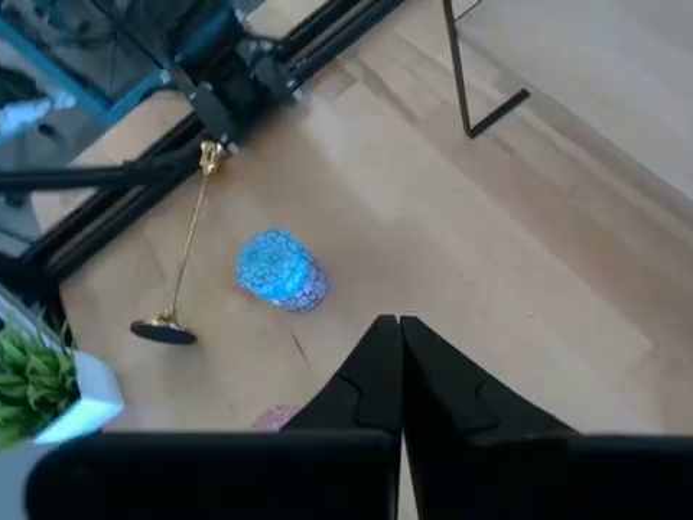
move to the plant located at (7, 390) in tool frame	30.9 centimetres left, 19.0 centimetres down, 23.5 centimetres forward
